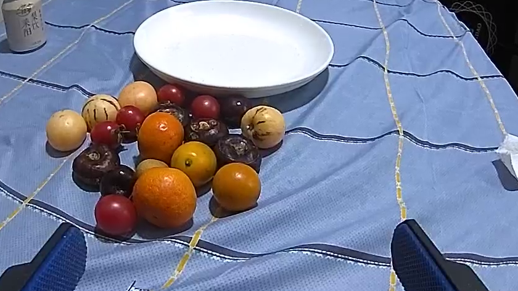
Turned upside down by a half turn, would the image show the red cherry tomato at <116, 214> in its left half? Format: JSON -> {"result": "no"}
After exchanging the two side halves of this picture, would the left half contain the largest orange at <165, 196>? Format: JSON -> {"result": "no"}
